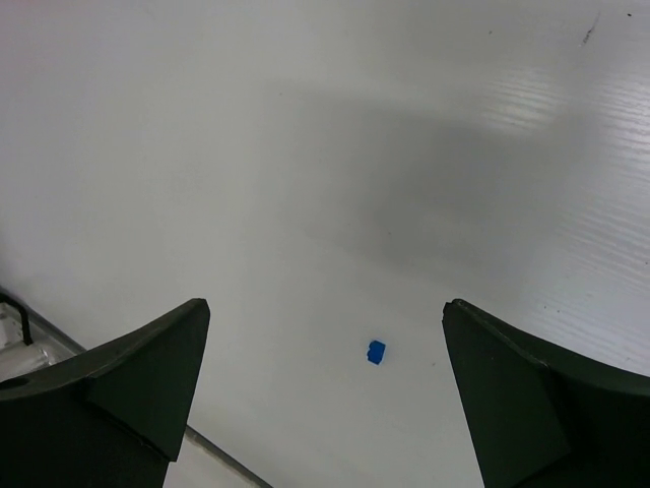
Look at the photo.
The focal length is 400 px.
> Which is closer to the camera if you compare the spot at pixel (418, 222) and the spot at pixel (273, 463)?
(A) the spot at pixel (273, 463) (B) the spot at pixel (418, 222)
B
> From the viewpoint of this shot, is the spot at pixel (431, 452) under 49 cm away?
(A) Yes (B) No
A
> The spot at pixel (2, 192) is how far from the camera?
(A) 34.6 cm (B) 81.8 cm (C) 53.2 cm
C
> Quick one: how much further out is the spot at pixel (54, 126) than the spot at pixel (413, 322)?
(A) 26.1 cm (B) 13.5 cm (C) 3.6 cm (D) 7.0 cm
B
> camera to the spot at pixel (187, 448) distance pls
(A) 102.4 cm (B) 50.0 cm
B
> Measure the straight-line distance from the spot at pixel (187, 448) to the spot at pixel (431, 452).
(A) 62.3 cm (B) 32.9 cm (C) 9.2 cm (D) 17.4 cm
B
